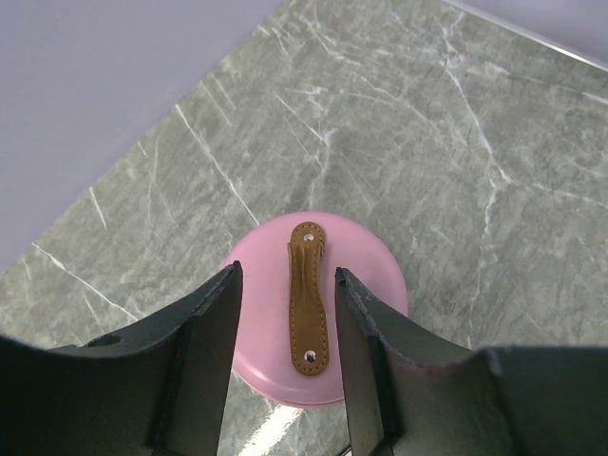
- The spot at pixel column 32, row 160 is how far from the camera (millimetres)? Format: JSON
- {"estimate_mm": 391}
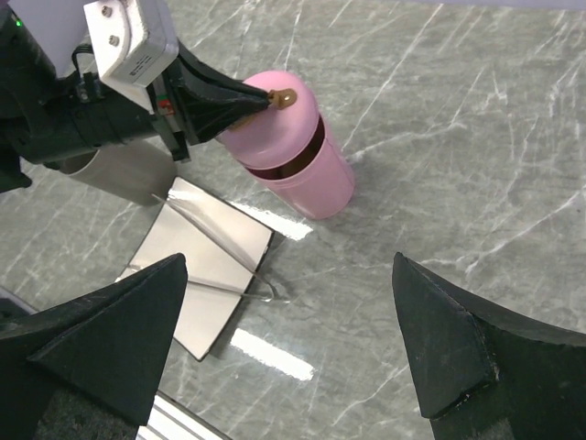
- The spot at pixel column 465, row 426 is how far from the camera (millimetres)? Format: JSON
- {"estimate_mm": 83}
